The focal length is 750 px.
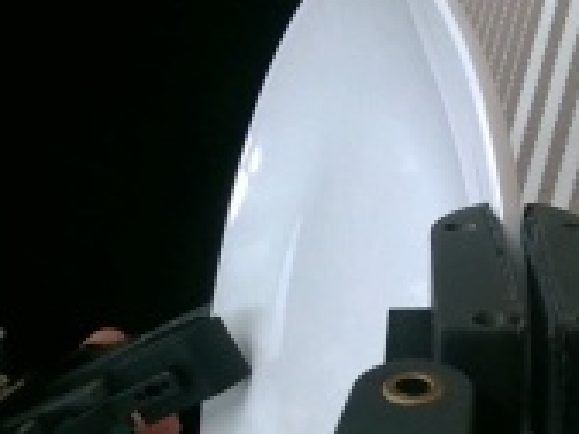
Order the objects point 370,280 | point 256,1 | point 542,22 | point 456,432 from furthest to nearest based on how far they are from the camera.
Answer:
point 256,1
point 542,22
point 370,280
point 456,432

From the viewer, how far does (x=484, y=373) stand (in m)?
0.074

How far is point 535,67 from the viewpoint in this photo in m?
0.323

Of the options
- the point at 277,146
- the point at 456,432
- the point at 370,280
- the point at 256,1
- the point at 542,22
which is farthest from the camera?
the point at 256,1

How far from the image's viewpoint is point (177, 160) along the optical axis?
3.727 ft

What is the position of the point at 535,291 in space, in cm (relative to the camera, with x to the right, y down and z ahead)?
(2.9, 0.9, 8.4)

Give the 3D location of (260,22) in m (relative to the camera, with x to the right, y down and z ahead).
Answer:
(-0.038, -0.284, 1.126)

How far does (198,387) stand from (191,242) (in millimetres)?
912

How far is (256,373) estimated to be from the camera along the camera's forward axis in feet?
0.838

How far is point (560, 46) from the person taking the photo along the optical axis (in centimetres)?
30.7

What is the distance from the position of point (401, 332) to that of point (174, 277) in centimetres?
109.0

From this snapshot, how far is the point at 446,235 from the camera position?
0.302 feet

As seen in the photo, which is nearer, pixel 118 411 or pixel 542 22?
pixel 118 411

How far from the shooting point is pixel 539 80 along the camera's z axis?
31.6cm

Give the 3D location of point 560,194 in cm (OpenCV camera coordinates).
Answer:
(10.4, -0.9, 27.6)

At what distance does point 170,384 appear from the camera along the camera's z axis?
25.4 cm

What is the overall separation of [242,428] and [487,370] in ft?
0.623

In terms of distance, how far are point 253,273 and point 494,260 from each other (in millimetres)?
181

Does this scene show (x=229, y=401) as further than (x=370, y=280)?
Yes

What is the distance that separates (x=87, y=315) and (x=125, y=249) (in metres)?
0.106

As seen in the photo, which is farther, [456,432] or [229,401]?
[229,401]

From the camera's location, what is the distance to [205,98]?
1128mm

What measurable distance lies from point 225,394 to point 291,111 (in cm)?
9.9
